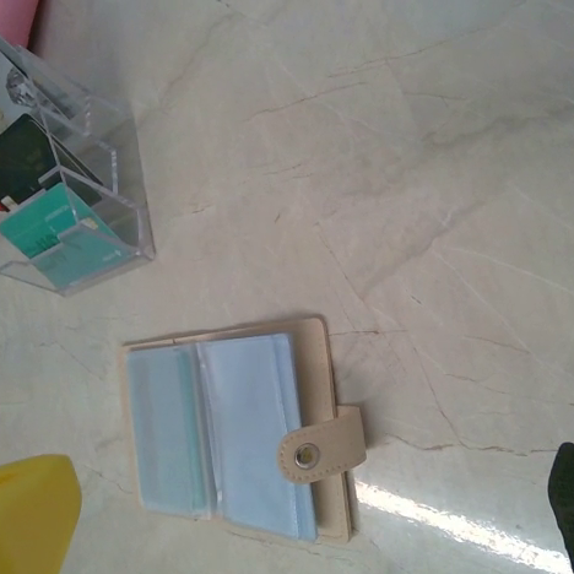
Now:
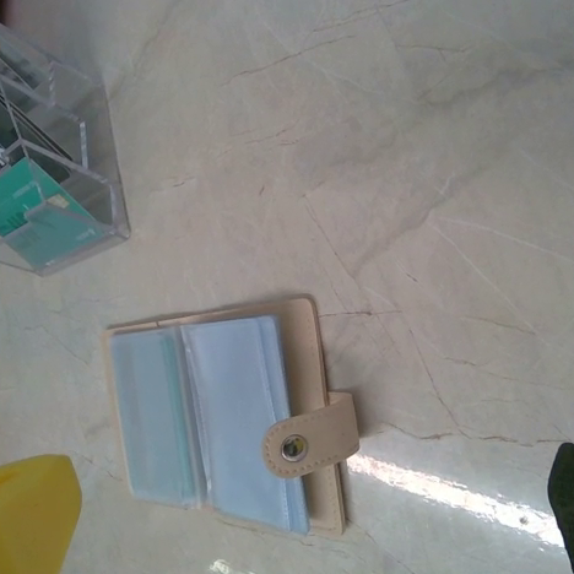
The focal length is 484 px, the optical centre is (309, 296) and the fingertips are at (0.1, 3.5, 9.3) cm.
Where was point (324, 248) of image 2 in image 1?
[335, 272]
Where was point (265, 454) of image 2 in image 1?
[280, 461]
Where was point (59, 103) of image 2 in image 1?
[93, 133]
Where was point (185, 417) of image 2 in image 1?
[198, 430]
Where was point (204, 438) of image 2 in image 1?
[216, 451]
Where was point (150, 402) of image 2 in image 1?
[163, 416]
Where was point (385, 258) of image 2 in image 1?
[392, 281]
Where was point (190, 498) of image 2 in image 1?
[201, 509]
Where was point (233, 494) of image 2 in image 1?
[244, 504]
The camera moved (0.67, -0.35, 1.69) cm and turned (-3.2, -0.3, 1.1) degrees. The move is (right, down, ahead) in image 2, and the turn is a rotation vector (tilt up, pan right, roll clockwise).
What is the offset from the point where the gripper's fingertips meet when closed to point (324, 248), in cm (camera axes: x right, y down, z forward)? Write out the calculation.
Same point in image 1: (335, 272)
Lens distortion: small
Corrected for the turn = (335, 272) rotated by (3.2, 0.3, -1.1) degrees = (337, 244)
Shift in x = 337 − 324 = 13 px
Pixels from centre = 337 − 309 = 28 px
Depth = (focal length × move right − pixels from centre × move ahead) / shift = (484 × 0.67 − 28 × 1.69) / 13 = (324.28 − 47.32) / 13 = 276.96 / 13 = 21.3 cm
Right of the camera = (x − centre x) × depth / focal length = (324 − 309) × 21.3 / 484 = 0.7 cm
Down from the camera = (y − centre y) × depth / focal length = (248 − 296) × 21.3 / 484 = -2.1 cm
From the fingertips = (right, down, depth) − fingertips = (0.7, -2.1, 21.3) − (0.1, 3.5, 9.3) = (0.6, -5.6, 12.0) cm
Between the fingers? no
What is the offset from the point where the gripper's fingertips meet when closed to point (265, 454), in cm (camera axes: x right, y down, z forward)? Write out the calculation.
Same point in image 1: (280, 461)
Lens distortion: small
Corrected for the turn = (280, 461) rotated by (3.2, 0.3, -1.1) degrees = (286, 432)
Shift in y = 432 − 454 = -22 px
Pixels from centre = 432 − 296 = 136 px
Depth = (focal length × move down − pixels from centre × move ahead) / shift = (484 × (-0.35) − 136 × 1.69) / (-22) = (-169.4 − 229.84) / (-22) = -399.24 / (-22) = 18.1 cm
Right of the camera = (x − centre x) × depth / focal length = (265 − 309) × 18.1 / 484 = -1.6 cm
Down from the camera = (y − centre y) × depth / focal length = (454 − 296) × 18.1 / 484 = 5.9 cm
From the fingertips = (right, down, depth) − fingertips = (-1.6, 5.9, 18.1) − (0.1, 3.5, 9.3) = (-1.7, 2.4, 8.8) cm
Between the fingers? no
